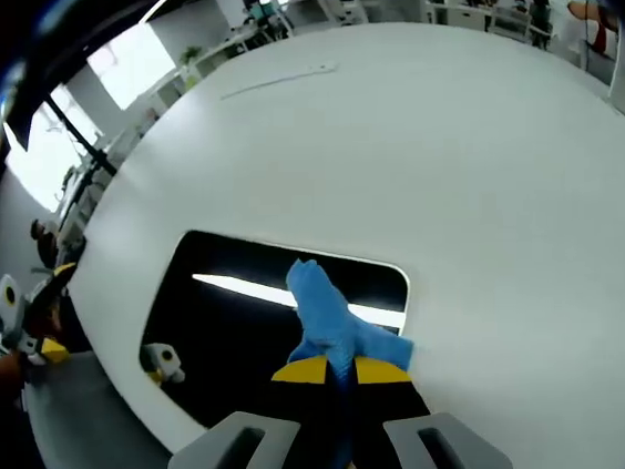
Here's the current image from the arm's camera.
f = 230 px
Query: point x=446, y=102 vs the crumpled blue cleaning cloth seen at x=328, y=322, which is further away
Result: Point x=446, y=102 is farther.
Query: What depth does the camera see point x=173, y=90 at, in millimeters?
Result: 3241 millimeters, roughly.
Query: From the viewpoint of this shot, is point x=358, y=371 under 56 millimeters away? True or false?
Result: False
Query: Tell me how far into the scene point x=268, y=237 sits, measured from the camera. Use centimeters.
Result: The camera is 19.3 centimeters from point x=268, y=237.
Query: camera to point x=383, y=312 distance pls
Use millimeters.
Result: The camera is 130 millimeters from point x=383, y=312.
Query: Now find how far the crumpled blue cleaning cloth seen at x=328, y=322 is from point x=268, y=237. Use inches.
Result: I'd say 4.0 inches.
